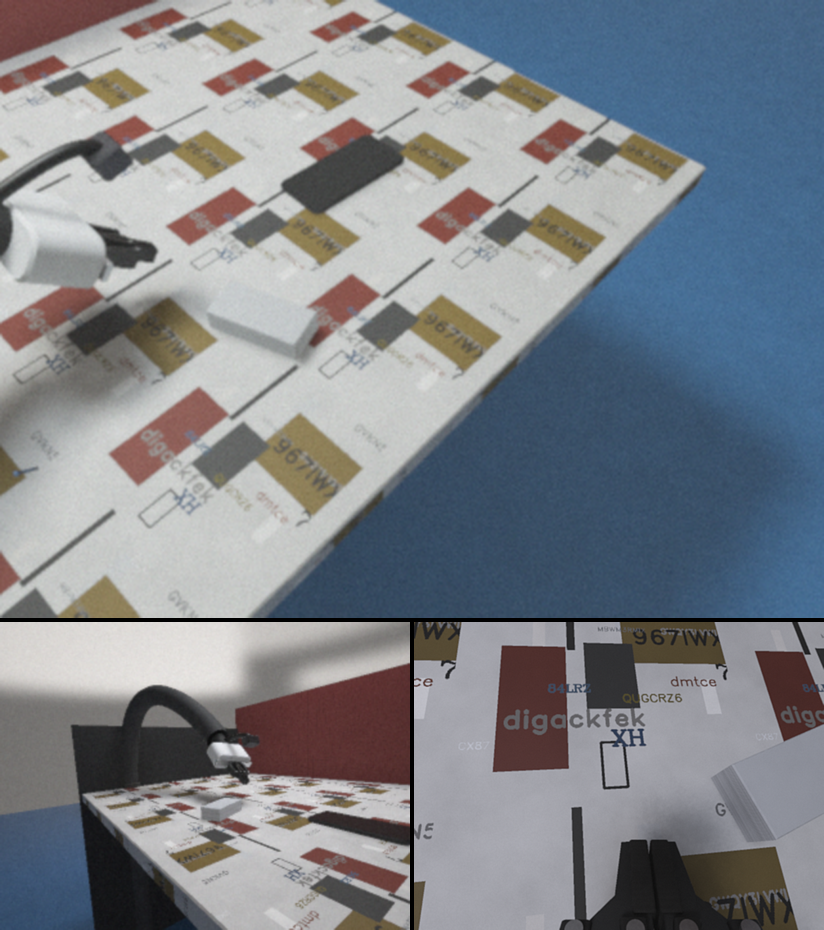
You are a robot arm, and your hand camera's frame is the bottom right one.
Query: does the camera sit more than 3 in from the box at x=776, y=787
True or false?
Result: true
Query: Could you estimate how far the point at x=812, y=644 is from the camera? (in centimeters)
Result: 21.5 cm
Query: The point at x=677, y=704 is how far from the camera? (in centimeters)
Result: 17.9 cm
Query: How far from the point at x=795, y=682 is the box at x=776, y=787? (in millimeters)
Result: 119 mm
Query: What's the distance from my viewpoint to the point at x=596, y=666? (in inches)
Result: 7.1 in
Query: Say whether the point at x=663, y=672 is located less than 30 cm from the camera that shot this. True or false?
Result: true
